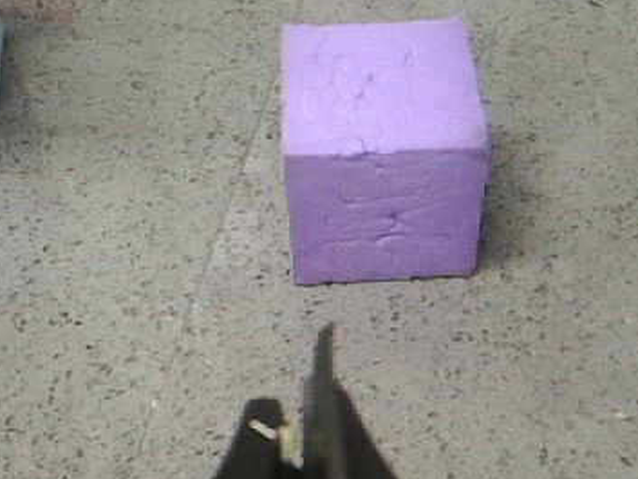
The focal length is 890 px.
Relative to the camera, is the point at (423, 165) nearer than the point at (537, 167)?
yes
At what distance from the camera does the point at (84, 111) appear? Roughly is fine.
approx. 352 mm
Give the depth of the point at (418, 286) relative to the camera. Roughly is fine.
approx. 289 mm
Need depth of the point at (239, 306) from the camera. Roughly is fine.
approx. 286 mm
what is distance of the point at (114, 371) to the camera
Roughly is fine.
approx. 273 mm
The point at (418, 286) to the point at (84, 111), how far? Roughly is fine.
approx. 156 mm
